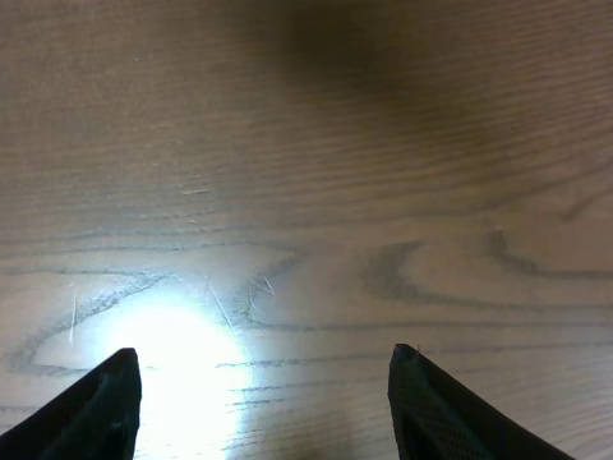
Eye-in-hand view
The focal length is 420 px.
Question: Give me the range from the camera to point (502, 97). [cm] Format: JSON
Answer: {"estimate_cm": 26.8}

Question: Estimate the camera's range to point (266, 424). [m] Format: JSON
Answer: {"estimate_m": 0.275}

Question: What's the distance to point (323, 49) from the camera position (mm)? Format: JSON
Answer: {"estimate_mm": 243}

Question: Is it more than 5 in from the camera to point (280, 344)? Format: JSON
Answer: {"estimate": true}

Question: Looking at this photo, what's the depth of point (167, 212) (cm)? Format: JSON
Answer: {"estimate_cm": 24.2}

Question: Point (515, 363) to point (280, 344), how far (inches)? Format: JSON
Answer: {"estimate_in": 6.4}

